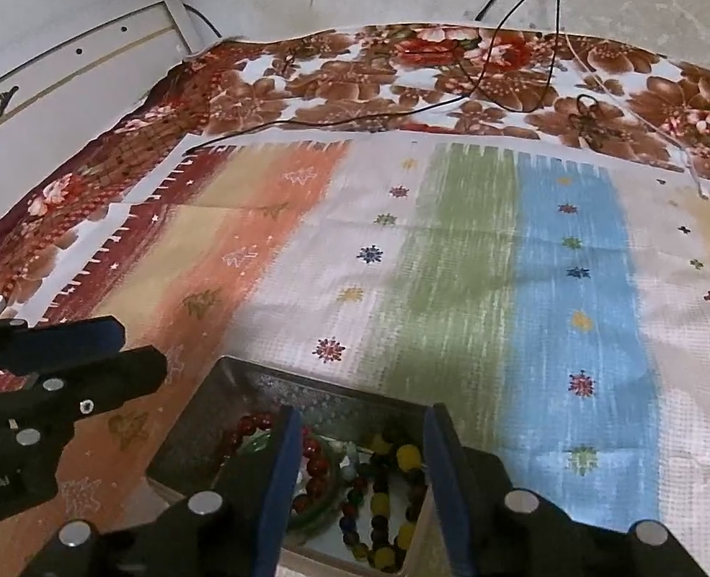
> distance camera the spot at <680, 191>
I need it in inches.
Somewhere near 17.4 inches.
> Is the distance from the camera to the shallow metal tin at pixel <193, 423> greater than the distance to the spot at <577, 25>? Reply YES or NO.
NO.
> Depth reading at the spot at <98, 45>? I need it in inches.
Estimated at 31.1 inches.
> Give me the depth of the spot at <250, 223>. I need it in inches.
Close to 18.6 inches.
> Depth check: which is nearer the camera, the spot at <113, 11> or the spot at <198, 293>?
The spot at <198, 293>, I think.
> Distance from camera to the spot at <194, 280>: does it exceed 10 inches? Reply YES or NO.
YES.
